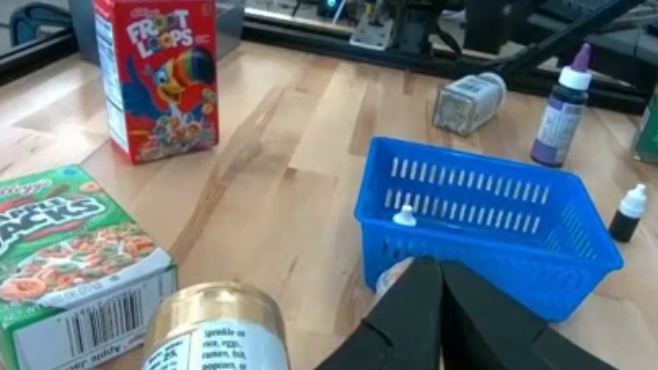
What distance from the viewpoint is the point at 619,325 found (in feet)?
1.170

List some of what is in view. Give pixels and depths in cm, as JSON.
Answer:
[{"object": "small labelled jar", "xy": [210, 333], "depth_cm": 17.7}, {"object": "green cereal box", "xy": [49, 268], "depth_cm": 27.4}]

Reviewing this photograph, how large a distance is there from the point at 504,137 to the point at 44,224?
489 millimetres

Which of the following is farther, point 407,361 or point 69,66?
point 69,66

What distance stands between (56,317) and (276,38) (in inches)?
23.77

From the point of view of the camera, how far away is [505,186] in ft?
1.389

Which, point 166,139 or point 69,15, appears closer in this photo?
point 166,139

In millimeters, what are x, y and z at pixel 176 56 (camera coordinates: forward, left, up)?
(436, 119, 102)

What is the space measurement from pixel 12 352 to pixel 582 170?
539 millimetres

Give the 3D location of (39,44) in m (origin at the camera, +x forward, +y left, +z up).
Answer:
(0.626, 0.320, 0.156)

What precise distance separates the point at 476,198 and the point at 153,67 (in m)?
0.279

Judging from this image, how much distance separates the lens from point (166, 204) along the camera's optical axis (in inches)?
16.59

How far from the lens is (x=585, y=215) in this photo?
0.370 metres

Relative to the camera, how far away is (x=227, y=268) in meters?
0.364

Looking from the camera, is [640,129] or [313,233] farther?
[640,129]

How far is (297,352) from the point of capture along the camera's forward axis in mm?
307

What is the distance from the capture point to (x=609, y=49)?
2.699ft

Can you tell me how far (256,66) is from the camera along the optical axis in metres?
0.708
